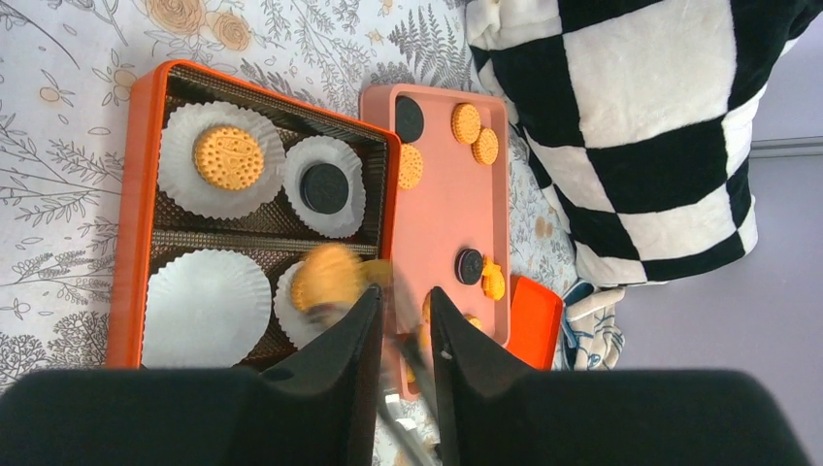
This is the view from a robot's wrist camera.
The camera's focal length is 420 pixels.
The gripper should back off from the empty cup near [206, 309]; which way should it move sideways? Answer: Right
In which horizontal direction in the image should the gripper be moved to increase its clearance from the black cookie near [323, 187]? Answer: Right
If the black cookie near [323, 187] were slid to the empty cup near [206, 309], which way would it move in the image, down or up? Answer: Down
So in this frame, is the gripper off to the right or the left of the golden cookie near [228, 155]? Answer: Right
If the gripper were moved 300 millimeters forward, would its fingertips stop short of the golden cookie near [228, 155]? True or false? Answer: False
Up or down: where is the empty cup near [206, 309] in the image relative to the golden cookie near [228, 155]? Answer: Down
